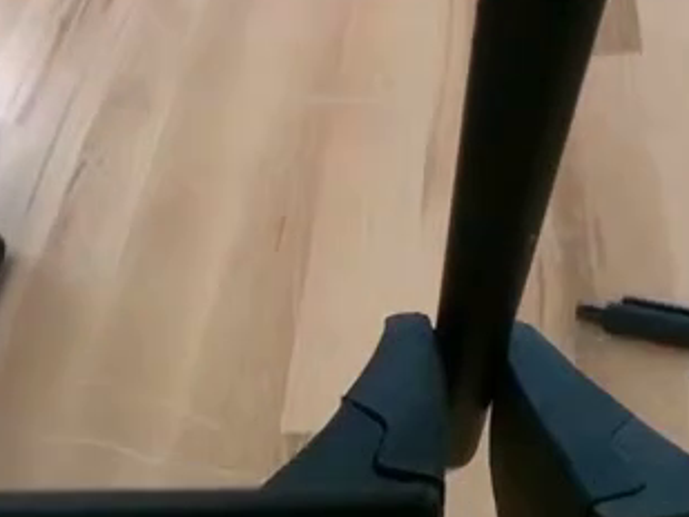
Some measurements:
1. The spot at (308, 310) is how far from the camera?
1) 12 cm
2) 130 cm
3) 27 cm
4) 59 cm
3)
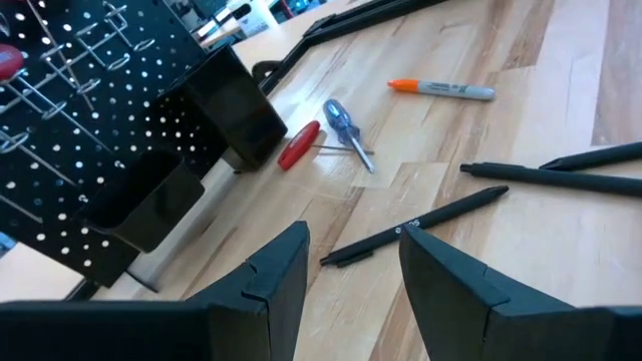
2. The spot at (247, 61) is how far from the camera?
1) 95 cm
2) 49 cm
1)
